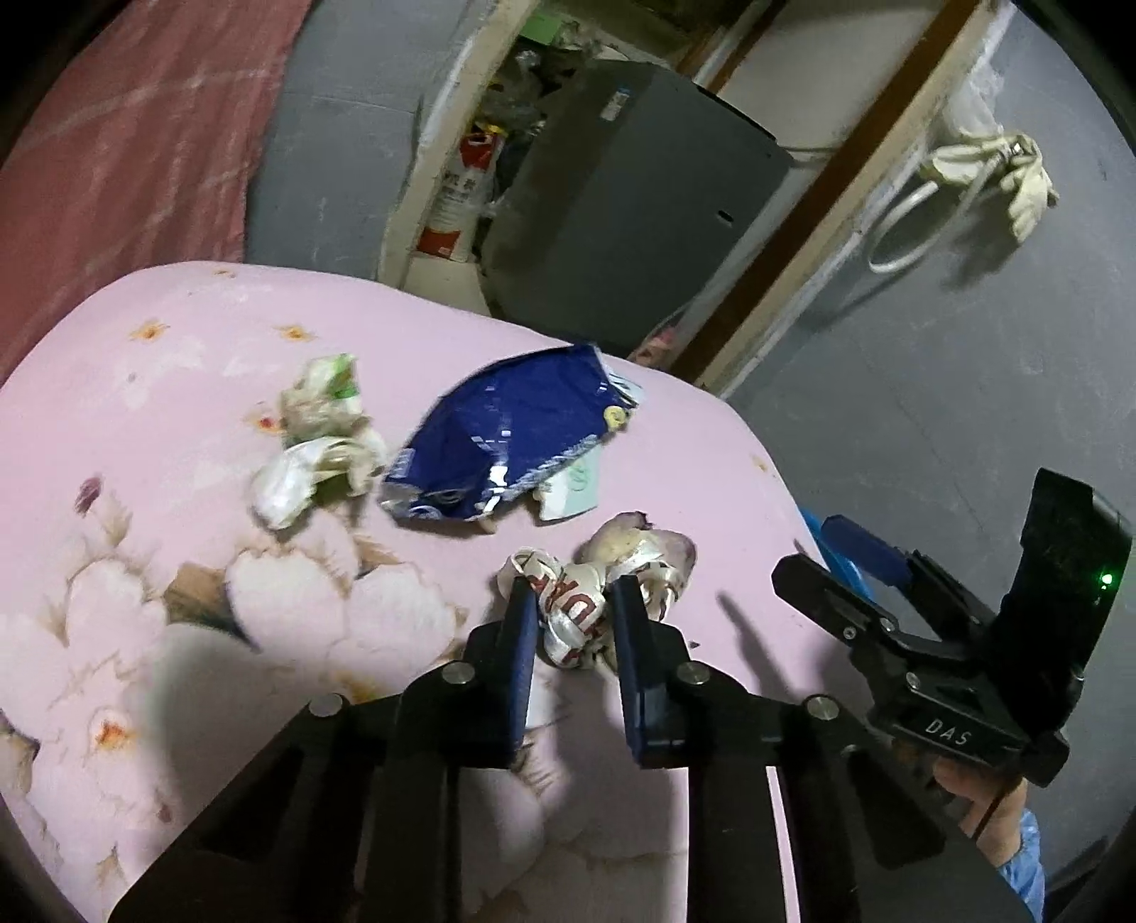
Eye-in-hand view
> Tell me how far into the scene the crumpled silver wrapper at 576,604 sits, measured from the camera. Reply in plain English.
Around 11.2 cm.
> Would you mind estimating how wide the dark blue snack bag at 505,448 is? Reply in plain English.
Roughly 4.4 cm.
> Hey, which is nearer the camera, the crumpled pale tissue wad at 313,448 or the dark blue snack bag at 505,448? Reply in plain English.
The crumpled pale tissue wad is closer.
